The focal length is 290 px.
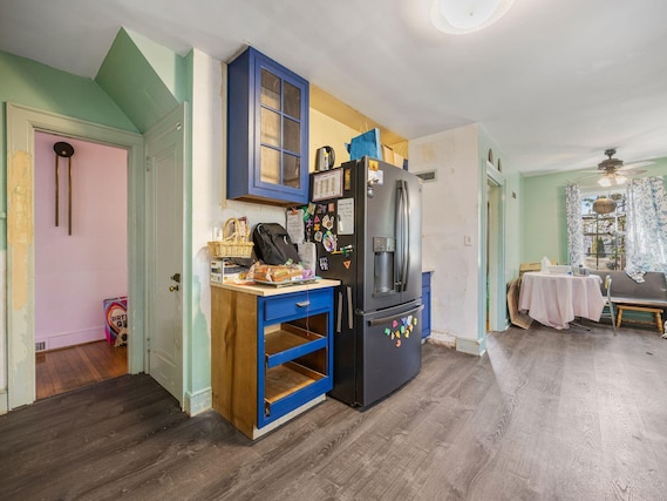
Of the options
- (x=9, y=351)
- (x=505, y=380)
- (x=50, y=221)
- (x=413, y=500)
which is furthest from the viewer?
(x=50, y=221)

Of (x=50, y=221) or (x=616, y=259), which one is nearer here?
(x=50, y=221)

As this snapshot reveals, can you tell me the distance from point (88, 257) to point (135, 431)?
8.00 ft

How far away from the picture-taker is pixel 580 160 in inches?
173

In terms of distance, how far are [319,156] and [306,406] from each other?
1.97 metres

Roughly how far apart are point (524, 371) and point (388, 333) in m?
1.58

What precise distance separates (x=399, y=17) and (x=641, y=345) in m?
4.51

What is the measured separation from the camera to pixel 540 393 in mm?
2276

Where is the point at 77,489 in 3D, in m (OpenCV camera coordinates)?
(-1.20, 1.12, 1.33)

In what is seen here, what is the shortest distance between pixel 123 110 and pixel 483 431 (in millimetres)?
3593

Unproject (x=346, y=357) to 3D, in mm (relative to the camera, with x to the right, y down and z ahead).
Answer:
(92, 769, 2050)

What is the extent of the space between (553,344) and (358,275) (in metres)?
3.07

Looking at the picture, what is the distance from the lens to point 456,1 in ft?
4.78

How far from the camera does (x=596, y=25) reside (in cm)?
168

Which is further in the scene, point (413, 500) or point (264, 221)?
point (264, 221)

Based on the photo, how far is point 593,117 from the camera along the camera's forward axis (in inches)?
115

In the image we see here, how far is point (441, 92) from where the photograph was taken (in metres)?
2.44

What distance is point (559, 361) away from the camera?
2.92 m

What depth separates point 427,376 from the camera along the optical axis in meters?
2.55

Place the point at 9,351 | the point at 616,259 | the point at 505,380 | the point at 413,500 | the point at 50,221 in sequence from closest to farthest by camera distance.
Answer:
the point at 413,500
the point at 9,351
the point at 505,380
the point at 50,221
the point at 616,259

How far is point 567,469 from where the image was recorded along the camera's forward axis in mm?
1480

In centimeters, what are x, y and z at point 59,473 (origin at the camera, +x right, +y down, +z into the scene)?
(-138, 112, 143)
